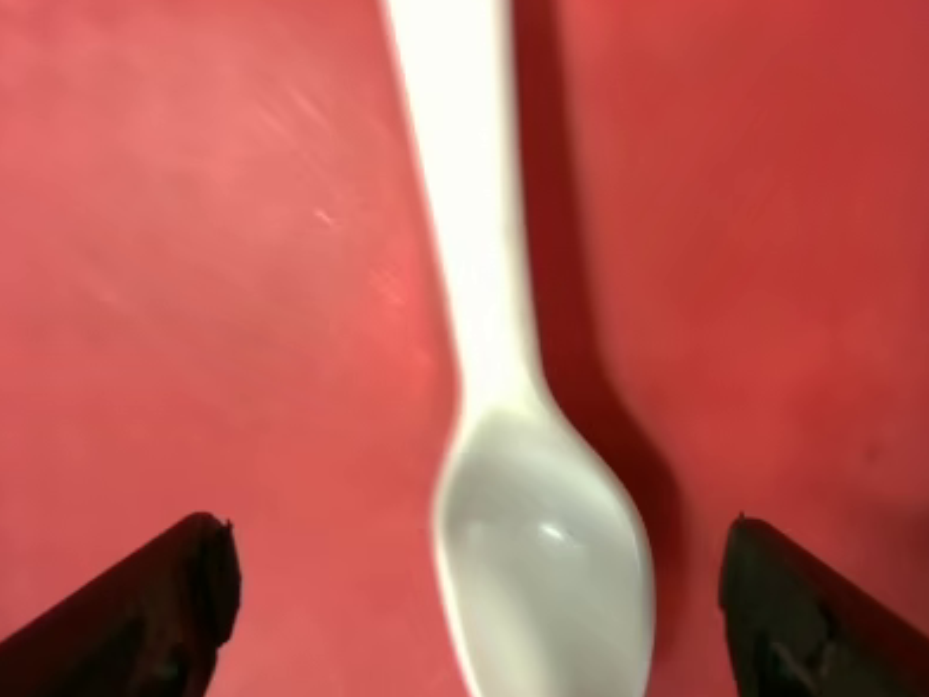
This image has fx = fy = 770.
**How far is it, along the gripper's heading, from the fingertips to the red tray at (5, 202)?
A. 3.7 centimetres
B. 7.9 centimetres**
B

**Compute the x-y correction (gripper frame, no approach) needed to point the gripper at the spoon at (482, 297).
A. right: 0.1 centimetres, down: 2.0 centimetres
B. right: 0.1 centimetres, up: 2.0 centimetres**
B

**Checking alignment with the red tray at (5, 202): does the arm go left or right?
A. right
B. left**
B

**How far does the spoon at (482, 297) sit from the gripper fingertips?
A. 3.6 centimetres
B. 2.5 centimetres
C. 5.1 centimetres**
A

